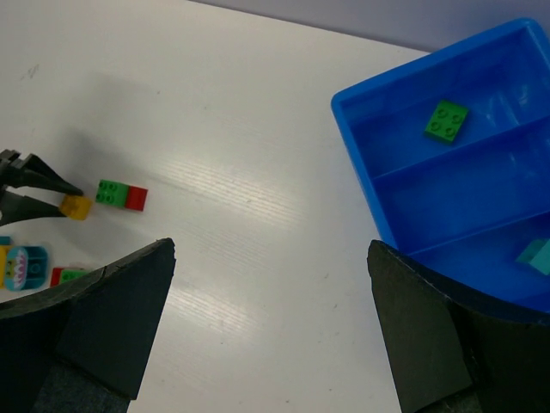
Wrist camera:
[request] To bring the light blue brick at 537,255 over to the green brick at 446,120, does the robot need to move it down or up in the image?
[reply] up
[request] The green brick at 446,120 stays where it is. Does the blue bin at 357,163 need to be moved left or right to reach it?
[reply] right
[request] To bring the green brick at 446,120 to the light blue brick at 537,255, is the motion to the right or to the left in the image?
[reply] right
